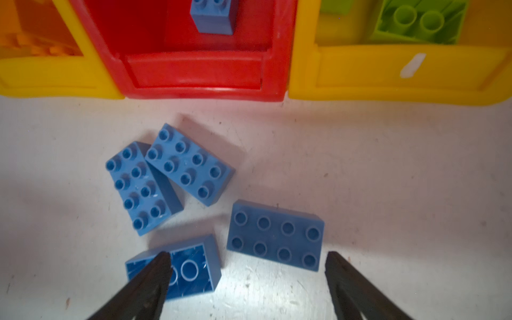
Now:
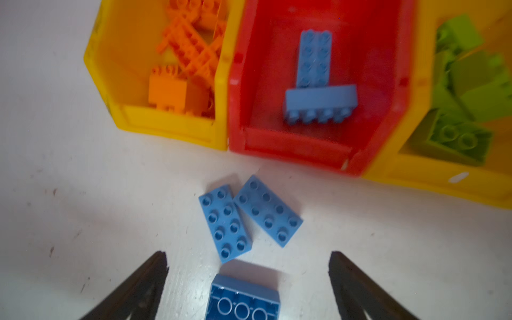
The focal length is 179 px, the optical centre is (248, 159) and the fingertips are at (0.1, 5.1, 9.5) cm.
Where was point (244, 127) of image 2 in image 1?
[121, 55]
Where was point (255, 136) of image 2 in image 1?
[140, 66]
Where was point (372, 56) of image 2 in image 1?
out of view
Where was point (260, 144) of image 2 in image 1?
[152, 76]
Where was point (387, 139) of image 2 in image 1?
[294, 24]
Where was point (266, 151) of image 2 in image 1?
[165, 86]
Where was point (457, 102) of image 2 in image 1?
out of view
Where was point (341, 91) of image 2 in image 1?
out of view
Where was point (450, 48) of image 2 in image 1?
out of view
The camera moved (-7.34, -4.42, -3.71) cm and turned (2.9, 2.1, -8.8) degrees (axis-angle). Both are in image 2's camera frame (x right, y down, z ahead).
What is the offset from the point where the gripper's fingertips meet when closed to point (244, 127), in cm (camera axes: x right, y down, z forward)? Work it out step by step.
Same point in image 1: (121, 55)
Lens distortion: small
With the camera's turn undone = (121, 55) rotated by (-2.9, -2.1, 8.8) degrees = (132, 46)
Parallax in x = 132 - 244 = -112 px
Pixels from centre = 132 - 248 = -116 px
Depth = (focal length * move right - pixels from centre * move ahead) / parallax = (179 * (-7.34) - (-116) * (-3.71)) / (-112) = (-1313.86 - 430.36) / (-112) = -1744.22 / (-112) = 15.6 cm
Right of the camera ≈ -0.3 cm
Down from the camera ≈ -2.6 cm
Offset = (right, down, depth) - fingertips = (-0.3, -2.6, 15.6) - (0.1, 5.1, 9.5) = (-0.4, -7.7, 6.1) cm
If I closed now, would that point be between the fingertips? no
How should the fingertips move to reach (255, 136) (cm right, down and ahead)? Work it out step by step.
Same point in image 1: (140, 66)
Lens distortion: small
With the camera's turn undone = (140, 66) rotated by (-2.9, -2.1, 8.8) degrees = (149, 60)
Parallax in x = 149 - 255 = -106 px
Pixels from centre = 149 - 248 = -99 px
Depth = (focal length * move right - pixels from centre * move ahead) / parallax = (179 * (-7.34) - (-99) * (-3.71)) / (-106) = (-1313.86 - 367.29) / (-106) = -1681.15 / (-106) = 15.9 cm
Right of the camera = (x - centre x) * depth / focal length = (255 - 248) * 15.9 / 179 = 0.6 cm
Down from the camera = (y - centre y) * depth / focal length = (136 - 159) * 15.9 / 179 = -2.0 cm
Offset = (right, down, depth) - fingertips = (0.6, -2.0, 15.9) - (0.1, 5.1, 9.5) = (0.5, -7.1, 6.4) cm
If I closed now, would that point be between the fingertips? no
